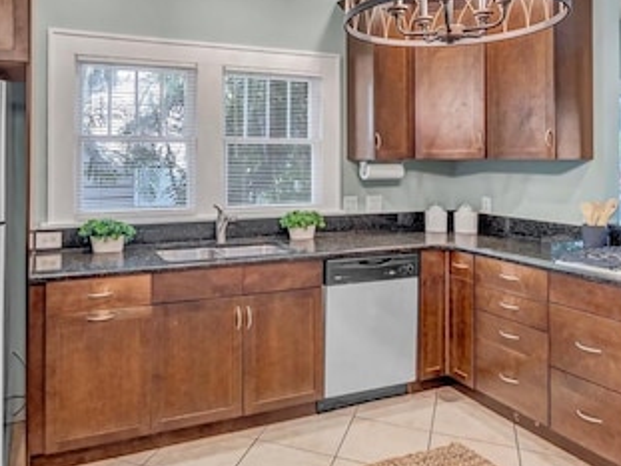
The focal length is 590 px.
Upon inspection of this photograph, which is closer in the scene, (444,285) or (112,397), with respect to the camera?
(112,397)

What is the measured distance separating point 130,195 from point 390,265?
1.55 m

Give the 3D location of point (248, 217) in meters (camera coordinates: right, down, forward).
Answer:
(-0.40, -0.12, 3.71)

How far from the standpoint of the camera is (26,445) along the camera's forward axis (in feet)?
8.54

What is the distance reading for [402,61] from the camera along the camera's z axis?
12.4 ft

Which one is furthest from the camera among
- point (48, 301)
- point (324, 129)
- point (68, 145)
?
point (324, 129)

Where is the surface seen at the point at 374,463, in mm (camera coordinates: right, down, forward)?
(274, 1026, 2895)

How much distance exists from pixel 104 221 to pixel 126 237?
0.16 metres

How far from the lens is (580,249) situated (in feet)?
10.8

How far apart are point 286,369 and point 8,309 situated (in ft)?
4.95

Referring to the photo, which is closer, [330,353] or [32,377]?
[32,377]

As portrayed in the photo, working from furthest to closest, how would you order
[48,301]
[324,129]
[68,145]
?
[324,129] > [68,145] > [48,301]

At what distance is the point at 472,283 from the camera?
3.52 meters

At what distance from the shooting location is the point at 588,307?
2.84 meters

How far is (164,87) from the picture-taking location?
11.2ft

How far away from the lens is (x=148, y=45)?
10.8ft

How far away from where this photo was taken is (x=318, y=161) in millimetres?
3931

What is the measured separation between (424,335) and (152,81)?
2196mm

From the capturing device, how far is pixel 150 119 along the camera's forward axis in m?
3.40

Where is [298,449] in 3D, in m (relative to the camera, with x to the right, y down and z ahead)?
(-0.08, 1.02, 3.03)

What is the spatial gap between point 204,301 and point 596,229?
6.99 ft

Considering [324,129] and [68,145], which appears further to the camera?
[324,129]

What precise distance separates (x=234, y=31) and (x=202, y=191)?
3.36 ft
